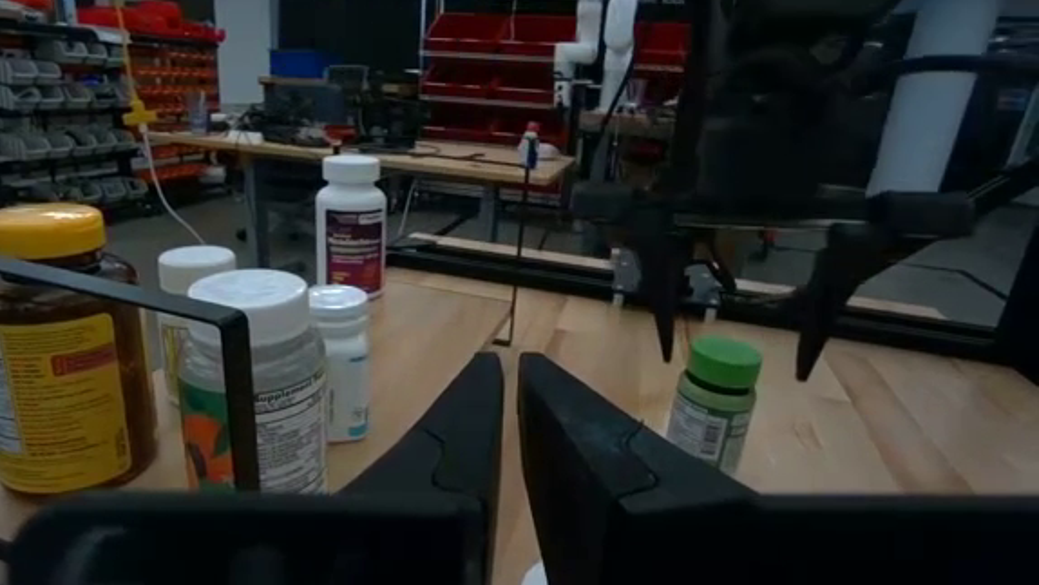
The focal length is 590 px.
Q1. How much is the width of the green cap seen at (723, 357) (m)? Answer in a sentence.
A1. Measured across, the green cap seen at (723, 357) comes to 0.043 metres.

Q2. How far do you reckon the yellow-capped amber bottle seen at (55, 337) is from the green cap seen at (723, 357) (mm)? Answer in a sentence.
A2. As the crow flies, the yellow-capped amber bottle seen at (55, 337) to the green cap seen at (723, 357) is 364 millimetres.

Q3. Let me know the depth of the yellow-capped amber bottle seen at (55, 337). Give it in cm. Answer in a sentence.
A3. Seen from the camera, the yellow-capped amber bottle seen at (55, 337) lies at a depth of 25.9 centimetres.

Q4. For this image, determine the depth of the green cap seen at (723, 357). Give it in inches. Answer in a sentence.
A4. The range from the camera to the green cap seen at (723, 357) is 14.5 inches.

